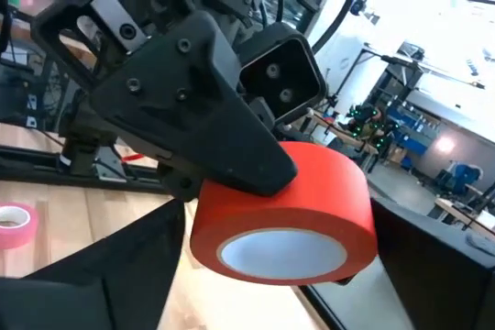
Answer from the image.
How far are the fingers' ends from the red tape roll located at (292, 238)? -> 10 mm
